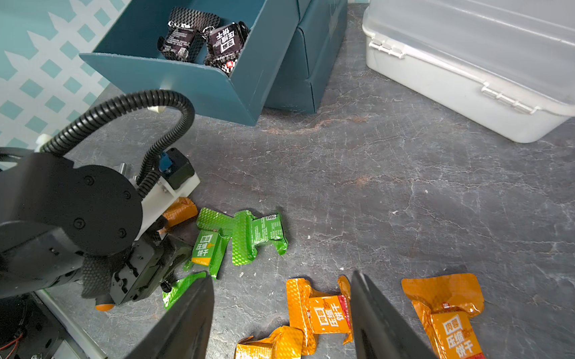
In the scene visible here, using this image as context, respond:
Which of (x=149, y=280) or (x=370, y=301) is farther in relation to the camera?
(x=149, y=280)

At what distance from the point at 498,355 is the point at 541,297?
0.230 ft

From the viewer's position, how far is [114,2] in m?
0.568

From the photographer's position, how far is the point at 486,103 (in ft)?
0.940

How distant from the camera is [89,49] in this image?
1.808 ft

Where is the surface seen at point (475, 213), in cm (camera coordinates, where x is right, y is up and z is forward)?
(22.1, -3.7, 27.8)

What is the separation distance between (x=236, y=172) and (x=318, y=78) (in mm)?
193

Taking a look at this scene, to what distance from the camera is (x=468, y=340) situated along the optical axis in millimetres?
222

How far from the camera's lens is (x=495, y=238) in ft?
0.869

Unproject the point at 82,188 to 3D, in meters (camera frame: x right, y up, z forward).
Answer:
(-0.132, -0.005, 0.139)

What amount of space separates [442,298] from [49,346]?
0.511m

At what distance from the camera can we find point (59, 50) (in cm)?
50.3

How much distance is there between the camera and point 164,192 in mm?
228

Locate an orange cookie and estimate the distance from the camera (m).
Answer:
[323,314], 0.253 m

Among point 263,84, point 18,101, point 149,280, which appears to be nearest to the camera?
point 263,84

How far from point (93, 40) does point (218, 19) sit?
54.2 centimetres

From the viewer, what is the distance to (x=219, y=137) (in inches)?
16.17

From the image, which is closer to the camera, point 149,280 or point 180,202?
point 149,280
